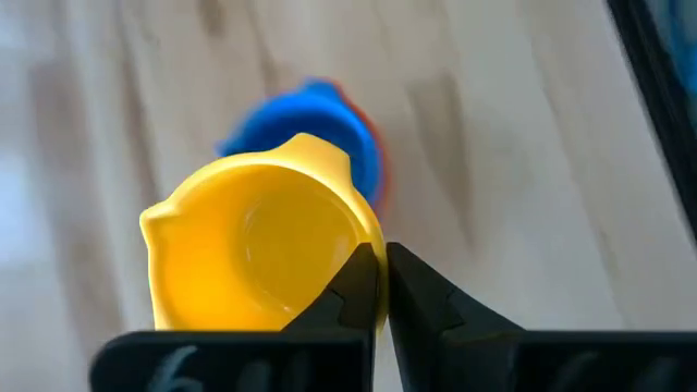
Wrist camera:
Question: What depth would a depth sensor at the camera report for the yellow measuring cup at (x=256, y=245)?
1. 13.2cm
2. 22.7cm
3. 7.6cm
Answer: 1. 13.2cm

Question: which of point (x=440, y=46) and the blue cup at (x=310, y=121) does the camera see from farther away
1. point (x=440, y=46)
2. the blue cup at (x=310, y=121)
Answer: 1. point (x=440, y=46)

Question: The blue cup at (x=310, y=121) to the yellow measuring cup at (x=256, y=245), how far?
1. 7.7cm
2. 5.0cm
Answer: 1. 7.7cm

Question: How much distance separates the camera from point (x=381, y=311)?
1. 17.5cm
2. 33.3cm
3. 63.5cm
4. 9.2cm
Answer: 4. 9.2cm

